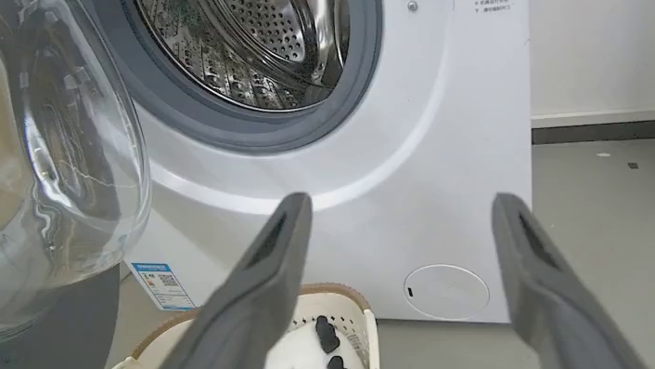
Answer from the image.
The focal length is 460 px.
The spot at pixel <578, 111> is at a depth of eighty-nine centimetres.
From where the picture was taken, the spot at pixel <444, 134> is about forty-five centimetres away.
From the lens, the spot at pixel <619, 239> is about sixty-nine centimetres away.
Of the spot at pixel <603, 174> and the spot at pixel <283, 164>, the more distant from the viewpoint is the spot at pixel <603, 174>.
